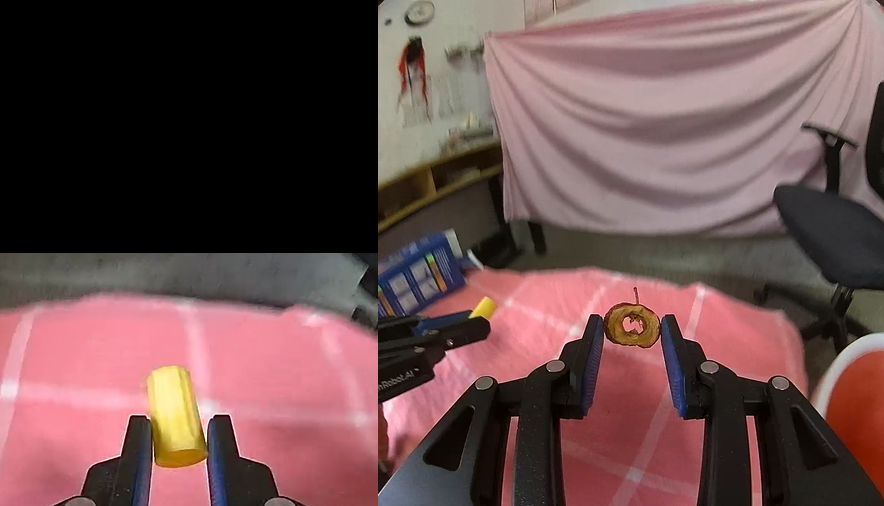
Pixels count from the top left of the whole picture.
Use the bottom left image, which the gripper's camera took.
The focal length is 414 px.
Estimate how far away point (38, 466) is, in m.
0.168
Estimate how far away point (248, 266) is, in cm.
118.2
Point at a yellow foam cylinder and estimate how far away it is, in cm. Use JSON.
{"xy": [174, 426], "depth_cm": 11.5}
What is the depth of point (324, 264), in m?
1.211
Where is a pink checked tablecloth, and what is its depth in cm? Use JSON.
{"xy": [38, 409], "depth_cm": 19.5}
